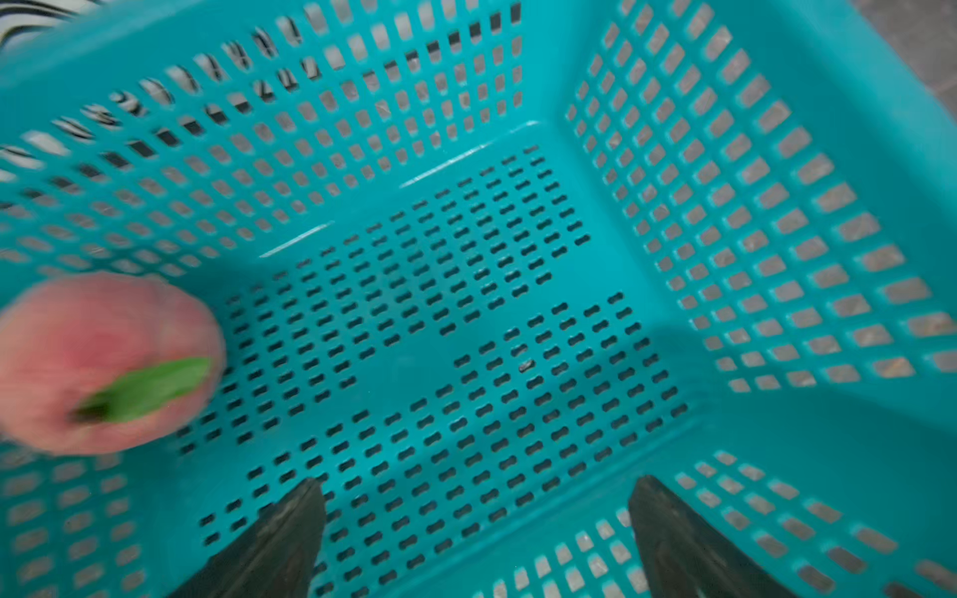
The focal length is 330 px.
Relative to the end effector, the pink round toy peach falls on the left.
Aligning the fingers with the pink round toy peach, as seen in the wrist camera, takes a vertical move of 0.3 inches up.
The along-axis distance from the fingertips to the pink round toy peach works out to 1.8 inches.
